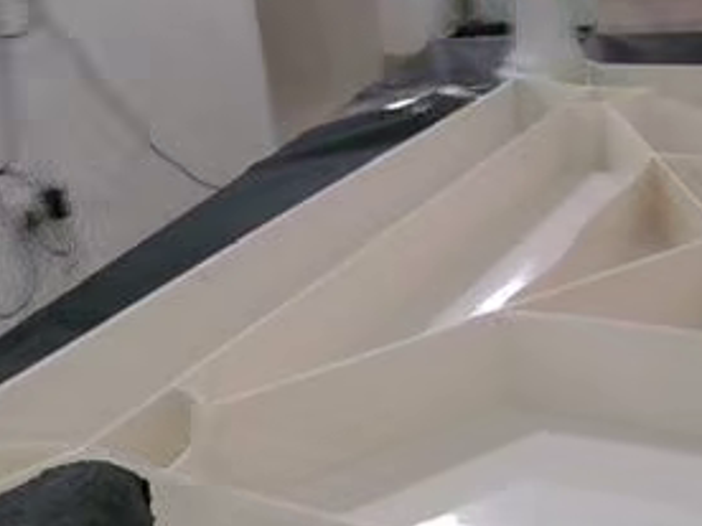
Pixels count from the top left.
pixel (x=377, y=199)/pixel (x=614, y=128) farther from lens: Pixel (x=614, y=128)
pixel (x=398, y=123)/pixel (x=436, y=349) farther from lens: Pixel (x=398, y=123)
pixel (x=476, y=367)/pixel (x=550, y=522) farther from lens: Pixel (x=476, y=367)
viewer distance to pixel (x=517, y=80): 58.1 cm
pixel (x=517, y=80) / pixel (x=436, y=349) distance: 33.0 cm
